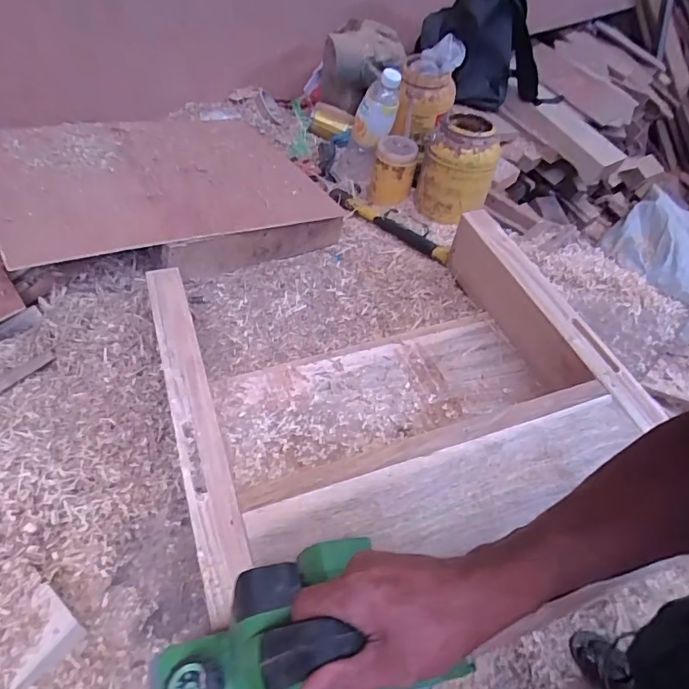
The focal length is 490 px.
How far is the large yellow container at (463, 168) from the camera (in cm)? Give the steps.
Edge pixels: (474, 113), (438, 223)
Actual size ~ 25.9 cm
Size in pixels = sqrt((474 - 438)**2 + (223 - 113)**2) = 116 px
Distance from the camera = focal length * actual size / size in pixels = 490 * 25.9 / 116 = 109.4 cm
